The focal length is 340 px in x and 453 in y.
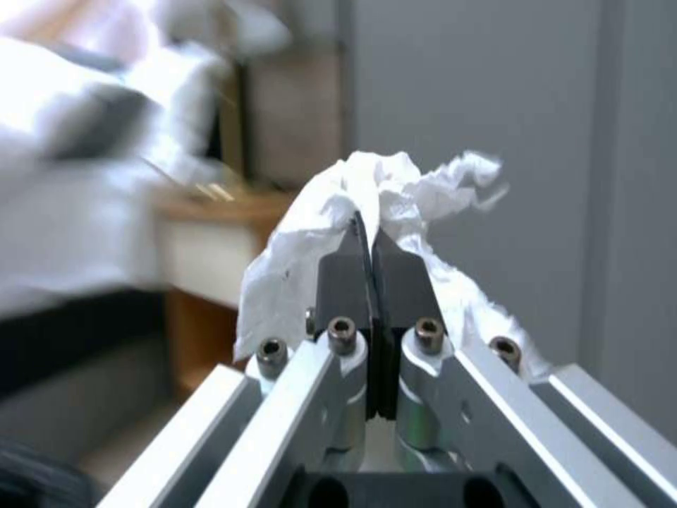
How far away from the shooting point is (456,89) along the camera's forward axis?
2.488 feet

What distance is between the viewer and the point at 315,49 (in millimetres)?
929

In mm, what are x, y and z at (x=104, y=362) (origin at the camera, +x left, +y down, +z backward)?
(561, 192, -813)

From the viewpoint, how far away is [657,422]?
0.669m

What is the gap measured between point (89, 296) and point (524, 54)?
1.015 metres

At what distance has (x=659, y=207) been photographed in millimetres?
614

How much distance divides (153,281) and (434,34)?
811 mm

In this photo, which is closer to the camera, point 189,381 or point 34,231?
point 34,231

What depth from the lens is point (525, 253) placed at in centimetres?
74.1

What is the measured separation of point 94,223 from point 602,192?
1.055 metres

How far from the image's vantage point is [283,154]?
3.446ft

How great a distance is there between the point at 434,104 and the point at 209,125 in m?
0.672

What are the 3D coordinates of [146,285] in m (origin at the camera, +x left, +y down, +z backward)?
(0.481, 0.056, -0.851)

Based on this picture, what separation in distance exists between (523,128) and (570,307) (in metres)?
0.297

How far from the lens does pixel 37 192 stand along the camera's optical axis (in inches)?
26.39

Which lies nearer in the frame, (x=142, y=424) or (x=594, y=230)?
(x=594, y=230)

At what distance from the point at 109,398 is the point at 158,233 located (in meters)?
0.325

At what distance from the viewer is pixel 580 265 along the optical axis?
69.2 cm

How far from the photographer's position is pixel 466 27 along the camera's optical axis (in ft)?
2.389

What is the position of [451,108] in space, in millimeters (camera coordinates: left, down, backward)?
(-253, -249, -770)
